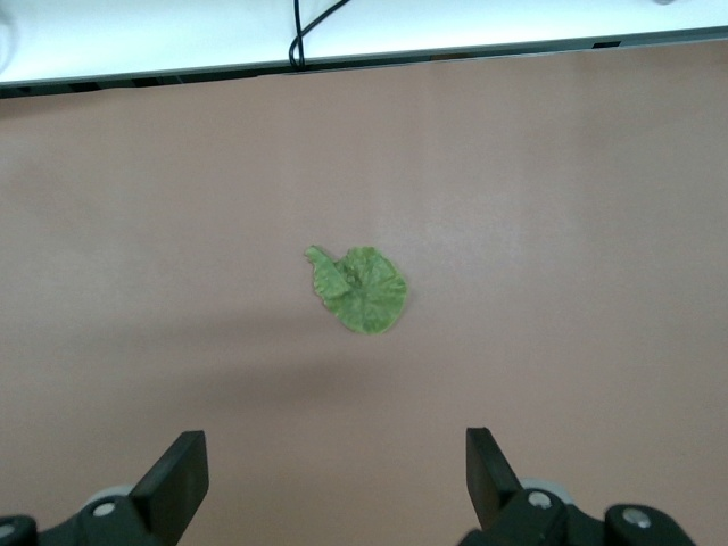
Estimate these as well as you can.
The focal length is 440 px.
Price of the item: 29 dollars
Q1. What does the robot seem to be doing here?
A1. It seems to be getting ready to pick up a green leaf, though the photo alone can't confirm that.

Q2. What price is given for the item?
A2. 29 dollars

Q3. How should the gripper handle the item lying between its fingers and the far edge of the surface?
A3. Grip it lightly, since it looks thin and could tear or crumple.

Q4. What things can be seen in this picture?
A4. A green leaf, a tan surface, black gripper fingers, a black cable

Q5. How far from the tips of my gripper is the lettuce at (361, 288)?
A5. 16 inches.

